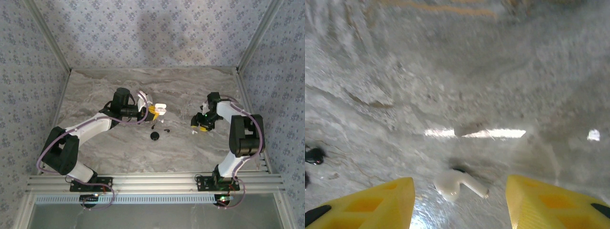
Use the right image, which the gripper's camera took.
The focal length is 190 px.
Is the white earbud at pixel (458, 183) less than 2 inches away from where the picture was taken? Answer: no
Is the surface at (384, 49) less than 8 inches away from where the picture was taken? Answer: yes
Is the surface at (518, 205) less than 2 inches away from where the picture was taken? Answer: no
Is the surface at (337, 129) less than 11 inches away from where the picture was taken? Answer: yes
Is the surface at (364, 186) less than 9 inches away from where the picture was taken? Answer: yes
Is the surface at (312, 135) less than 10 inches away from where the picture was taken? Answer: yes
